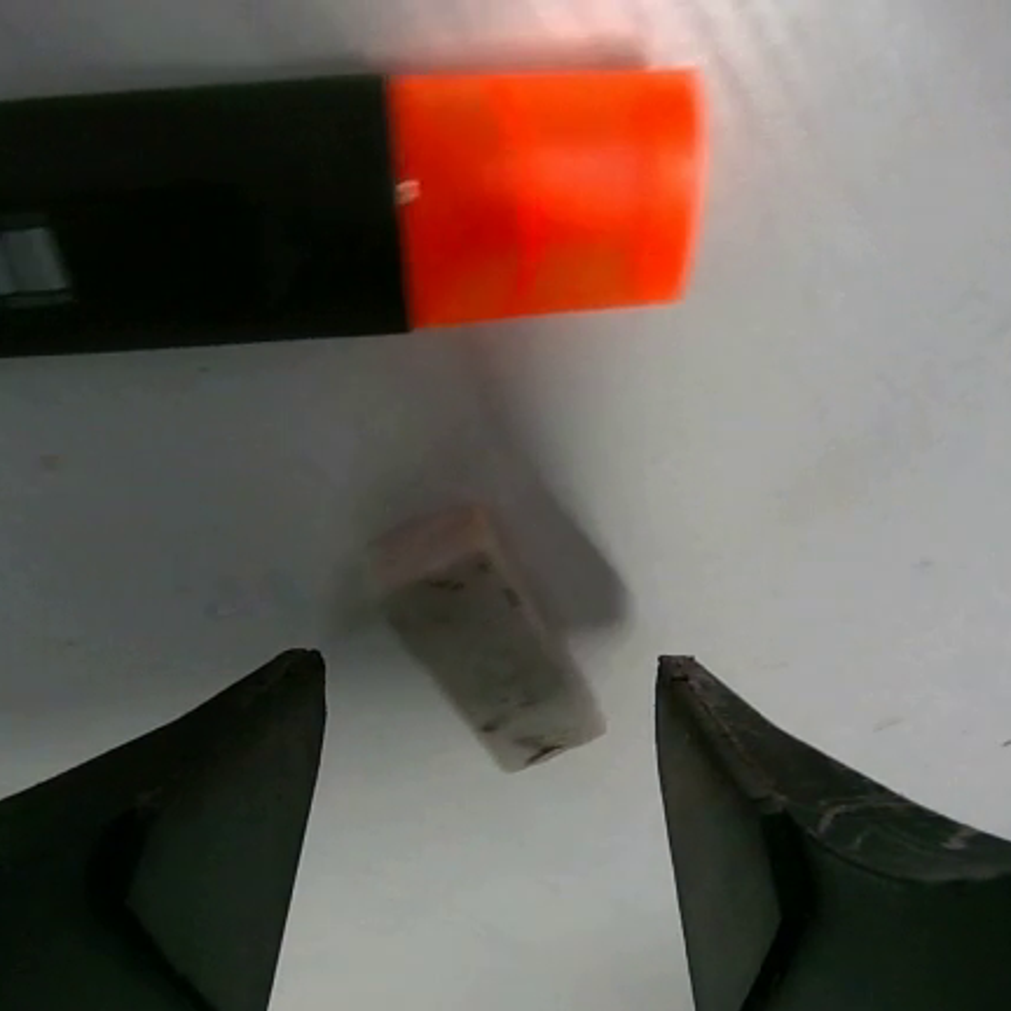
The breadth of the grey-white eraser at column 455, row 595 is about 2.0 centimetres.
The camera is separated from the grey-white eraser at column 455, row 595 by 13.8 centimetres.
